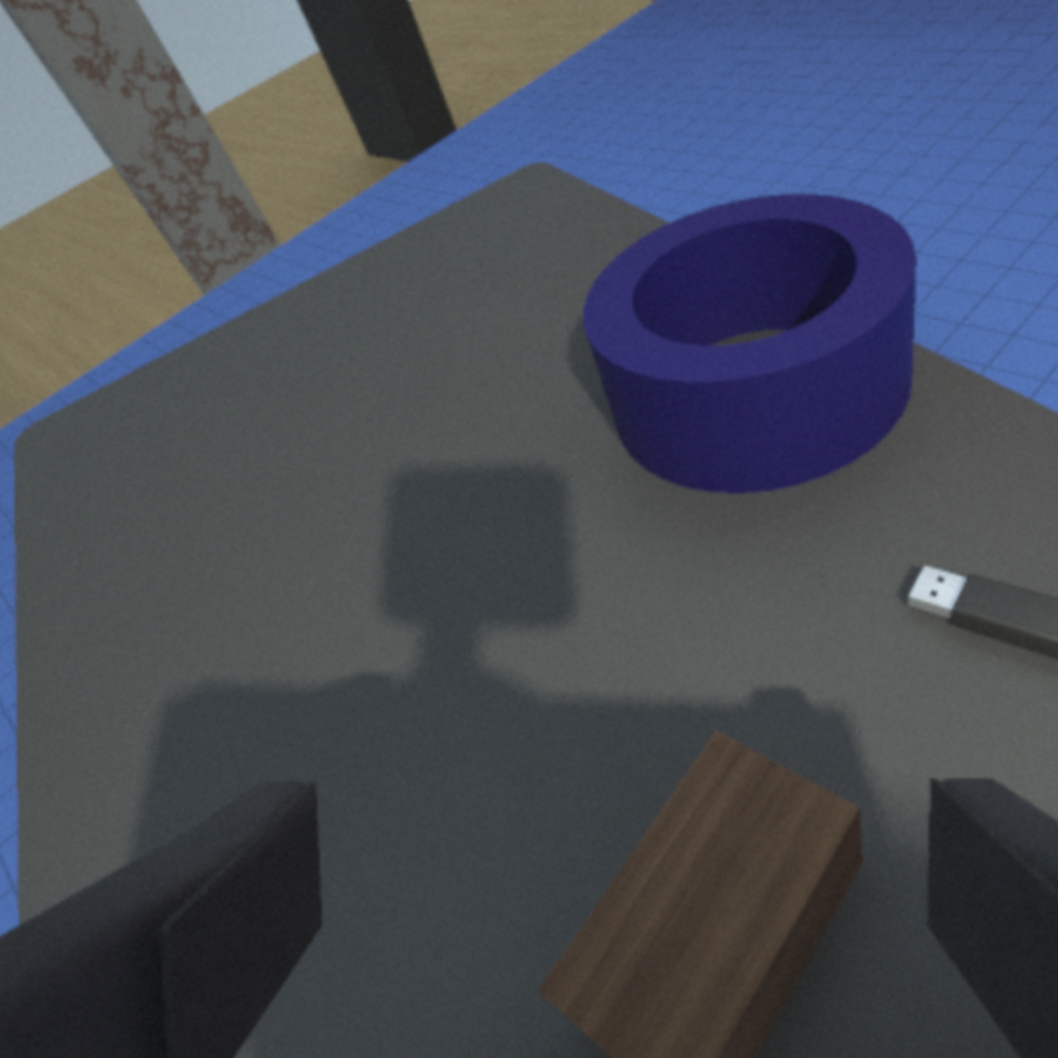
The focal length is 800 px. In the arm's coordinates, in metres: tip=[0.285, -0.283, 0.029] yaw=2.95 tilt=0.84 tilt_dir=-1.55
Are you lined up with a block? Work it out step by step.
Block: pixel (711, 925)
Going straight down, the gripper lands at: (674, 938)
Offset right in the image ≈ 0.008 m
Offset up in the image ≈ 0.003 m
Image right, in the arm's axes = (cos(yaw), sin(yaw)) = (cos(2.95), sin(2.95)) = (-0.982, 0.190)
Image up, in the arm's axes = (-sin(yaw), cos(yaw)) = (-0.190, -0.982)
Move = offset right × image right + offset up × image up = 0.008 × (-0.982, 0.190) + 0.003 × (-0.190, -0.982) = (-0.008, -0.001) m
Target = tip + move = (0.285, -0.283) + (-0.008, -0.001) = (0.277, -0.284) m
Length of the move = √((-0.008)² + (-0.001)²) = 0.008 m
Lined up (within 0.02 m)? 0.008 < 0.02, so yes
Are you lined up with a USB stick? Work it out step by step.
USB stick: pixel (1030, 619)
Going straight down, the gripper lands at: (674, 938)
Offset right in the image ≈ 0.093 m
Offset up in the image ≈ 0.076 m
Image right, in the arm's axes = (cos(yaw), sin(yaw)) = (cos(2.95), sin(2.95)) = (-0.982, 0.190)
Image up, in the arm's axes = (-sin(yaw), cos(yaw)) = (-0.190, -0.982)
Move = offset right × image right + offset up × image up = 0.093 × (-0.982, 0.190) + 0.076 × (-0.190, -0.982) = (-0.106, -0.057) m
Target = tip + move = (0.285, -0.283) + (-0.106, -0.057) = (0.179, -0.340) m
Length of the move = √((-0.106)² + (-0.057)²) = 0.120 m
Lined up (within 0.02 m)? 0.120 ≥ 0.02, so no
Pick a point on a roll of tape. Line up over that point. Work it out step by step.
Roll of tape: pixel (762, 386)
Going straight down, the gripper lands at: (674, 938)
Offset right in the image ≈ 0.039 m
Offset up in the image ≈ 0.148 m
Image right, in the arm's axes = (cos(yaw), sin(yaw)) = (cos(2.95), sin(2.95)) = (-0.982, 0.190)
Image up, in the arm's axes = (-sin(yaw), cos(yaw)) = (-0.190, -0.982)
Move = offset right × image right + offset up × image up = 0.039 × (-0.982, 0.190) + 0.148 × (-0.190, -0.982) = (-0.066, -0.138) m
Target = tip + move = (0.285, -0.283) + (-0.066, -0.138) = (0.219, -0.421) m
Length of the move = √((-0.066)² + (-0.138)²) = 0.153 m
Already lined up (within 0.02 m)? 0.153 ≥ 0.02, so no
